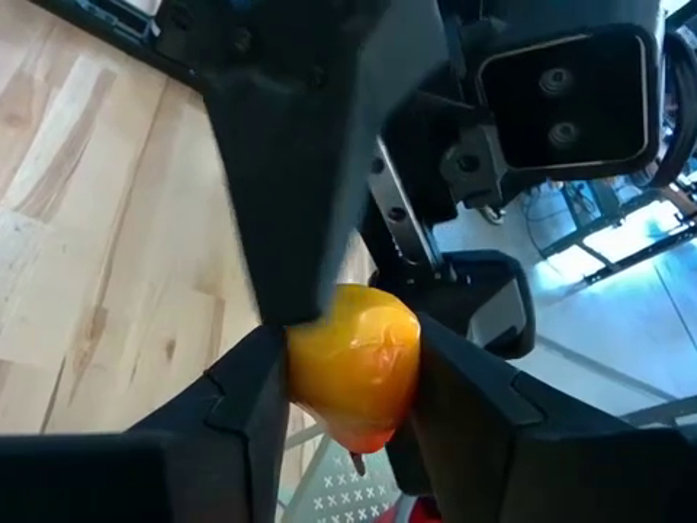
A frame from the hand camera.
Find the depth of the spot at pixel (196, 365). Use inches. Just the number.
16.9

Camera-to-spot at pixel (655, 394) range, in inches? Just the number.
128.3

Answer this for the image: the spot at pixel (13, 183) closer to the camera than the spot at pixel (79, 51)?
Yes

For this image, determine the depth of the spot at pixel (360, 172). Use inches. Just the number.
3.6

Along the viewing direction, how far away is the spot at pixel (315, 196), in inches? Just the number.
3.4

